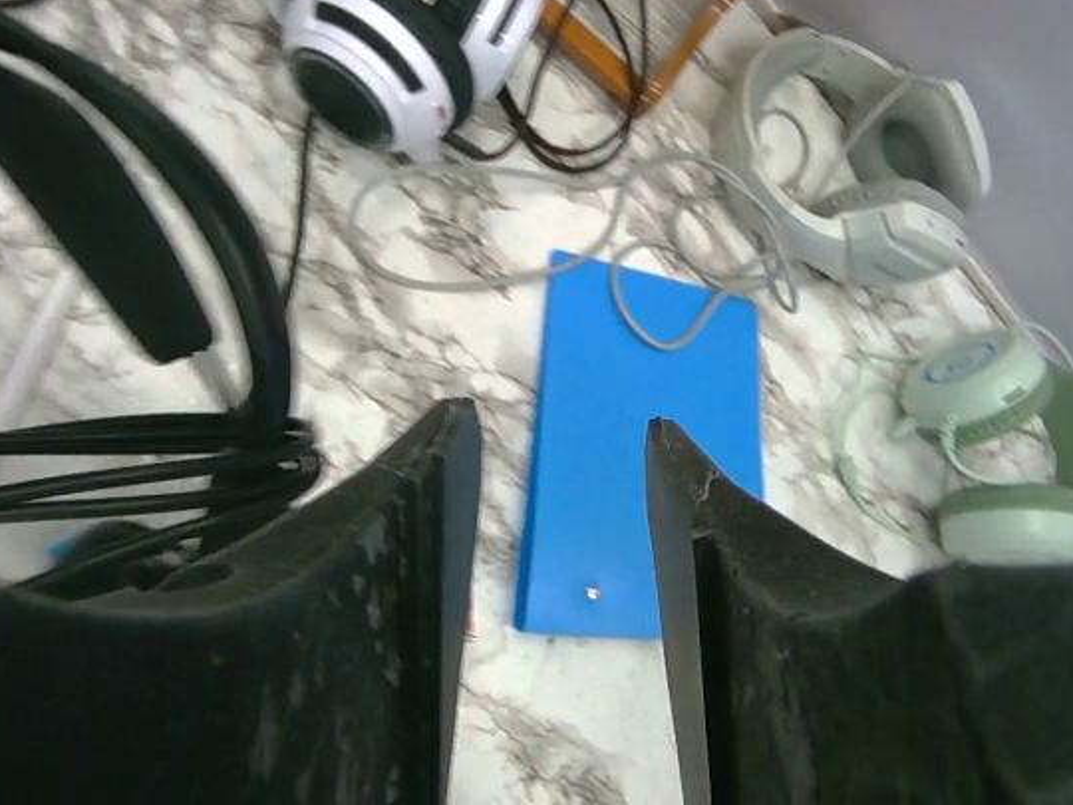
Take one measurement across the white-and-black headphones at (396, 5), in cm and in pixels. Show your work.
Physical span ≈ 14.6 cm
Edges: (267, 5), (543, 5)
Apparent span = 543 − 267 = 276 px
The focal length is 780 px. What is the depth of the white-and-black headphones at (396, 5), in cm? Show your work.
Distance = focal length × physical span ÷ apparent span = 780 × 14.6 ÷ 276 = 41.3 cm
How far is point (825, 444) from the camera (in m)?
0.56
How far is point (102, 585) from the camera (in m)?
0.16
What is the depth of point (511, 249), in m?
0.48
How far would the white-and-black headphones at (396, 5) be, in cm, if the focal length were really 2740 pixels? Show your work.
Distance = focal length × physical span ÷ apparent span = 2740 × 14.6 ÷ 276 = 144.9 cm
